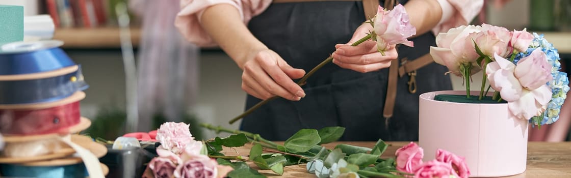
* **closest between the rose stem located at (299, 82) and the pink carnation located at (174, 136):** pink carnation
* **d(the rose stem located at (299, 82), the pink carnation located at (174, 136)) (feet):** 1.1
* **the rose stem located at (299, 82) major axis length (feet):** 0.9
* **breadth of the pale pink peony located at (515, 88) (feet):** 0.3
